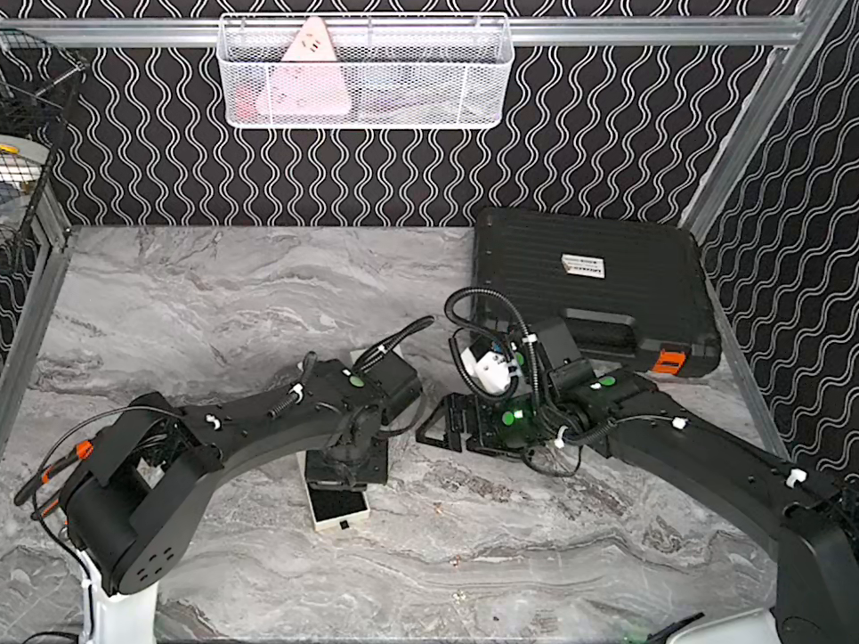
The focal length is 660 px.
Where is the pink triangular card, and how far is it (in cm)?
(309, 80), 87.9 cm
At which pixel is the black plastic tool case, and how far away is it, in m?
(646, 292), 1.051 m
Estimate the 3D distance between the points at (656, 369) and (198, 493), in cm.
79.7
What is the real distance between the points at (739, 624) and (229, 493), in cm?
60.6
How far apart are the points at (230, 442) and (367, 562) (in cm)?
42.6
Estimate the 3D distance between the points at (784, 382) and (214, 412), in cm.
90.3
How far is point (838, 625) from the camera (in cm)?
43.1
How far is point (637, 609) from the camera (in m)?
0.825
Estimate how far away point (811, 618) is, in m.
0.452
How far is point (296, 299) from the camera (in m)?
1.137
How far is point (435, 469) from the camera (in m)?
0.940
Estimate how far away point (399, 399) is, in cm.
75.2
